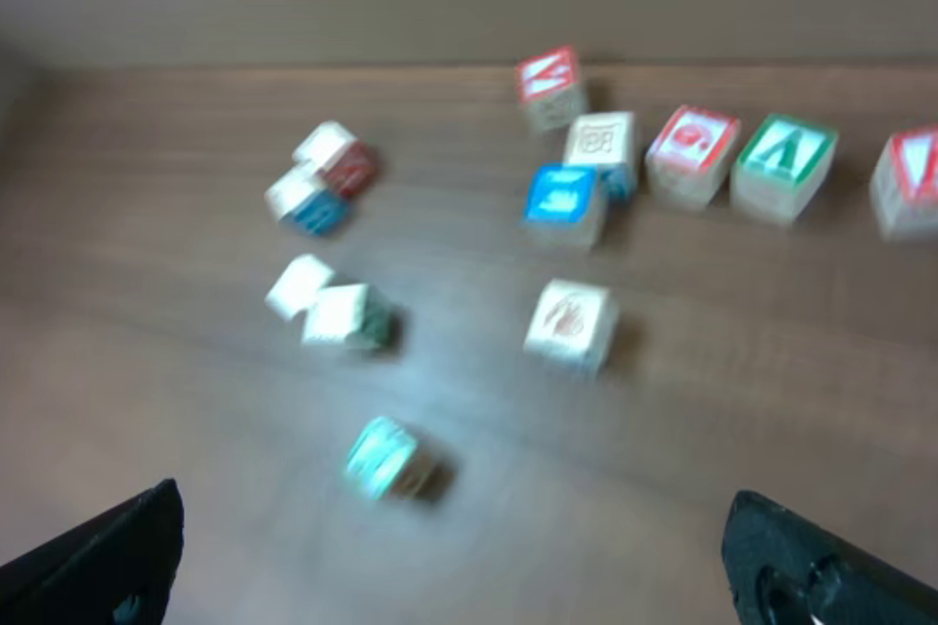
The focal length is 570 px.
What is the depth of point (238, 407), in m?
0.364
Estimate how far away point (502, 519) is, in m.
0.272
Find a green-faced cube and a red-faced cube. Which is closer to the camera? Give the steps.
Green-faced cube: pixel (391, 462), depth ≈ 27.4 cm
Red-faced cube: pixel (332, 153), depth ≈ 36.7 cm
Depths: 27.4 < 36.7
Answer: green-faced cube
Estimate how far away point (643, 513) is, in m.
0.249
